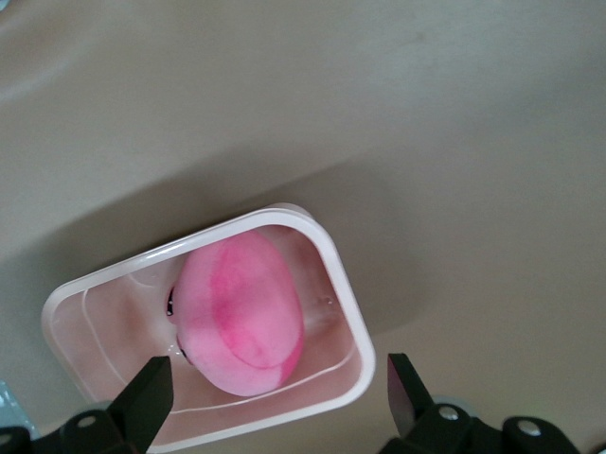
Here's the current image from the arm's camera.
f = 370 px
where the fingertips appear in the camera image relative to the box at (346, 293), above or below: below
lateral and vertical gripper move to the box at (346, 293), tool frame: 52 millimeters to the right, 26 millimeters down
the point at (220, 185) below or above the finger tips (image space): above
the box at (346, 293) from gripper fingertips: 200 millimeters
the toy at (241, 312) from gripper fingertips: 219 millimeters
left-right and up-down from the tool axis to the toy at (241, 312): 52 millimeters to the left, 50 millimeters down
